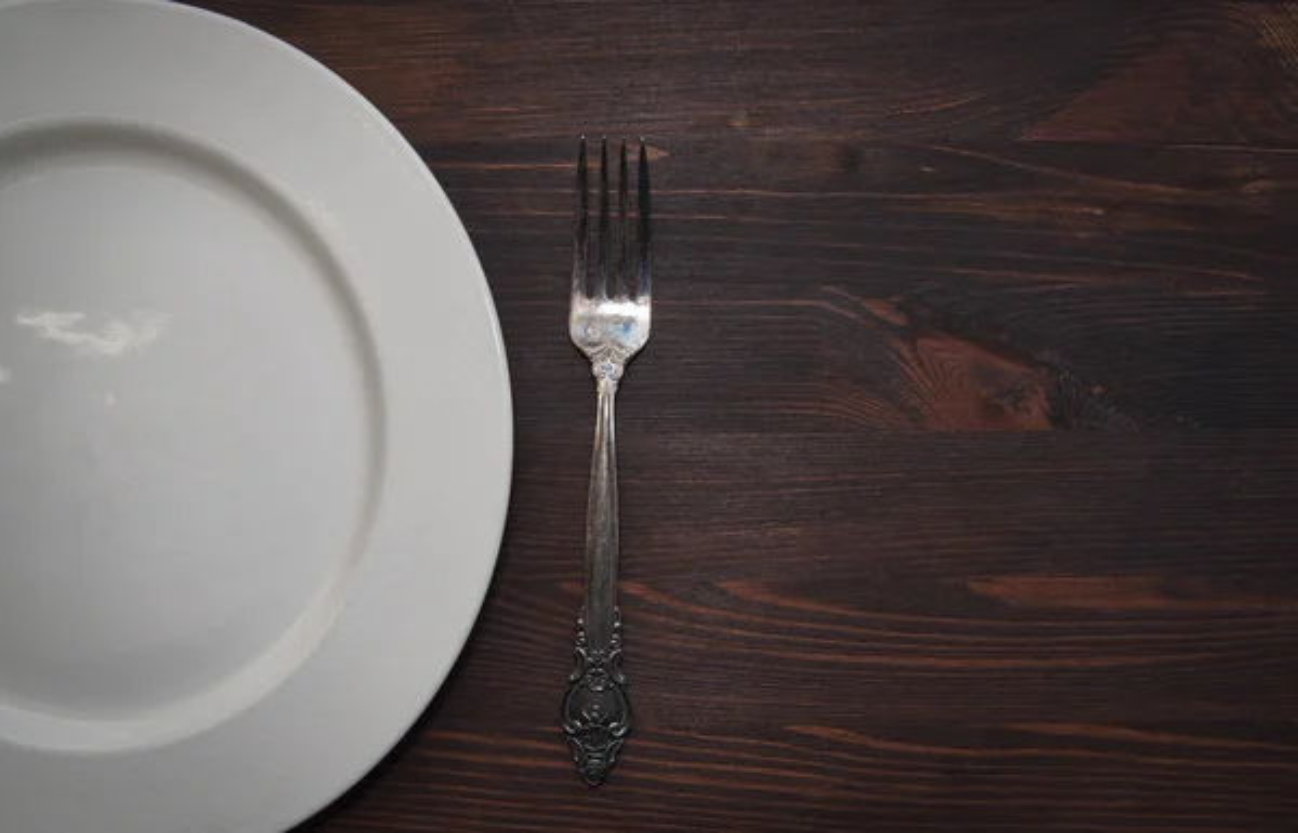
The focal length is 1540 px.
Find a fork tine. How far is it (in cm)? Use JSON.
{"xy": [580, 226], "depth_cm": 47.0}
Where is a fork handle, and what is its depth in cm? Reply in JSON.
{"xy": [598, 613], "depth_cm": 46.0}
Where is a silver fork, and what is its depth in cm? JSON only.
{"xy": [608, 353], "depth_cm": 46.7}
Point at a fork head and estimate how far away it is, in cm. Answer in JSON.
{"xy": [611, 275], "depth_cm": 46.9}
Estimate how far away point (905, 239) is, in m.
0.48
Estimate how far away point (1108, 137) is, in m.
0.49
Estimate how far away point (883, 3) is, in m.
0.49
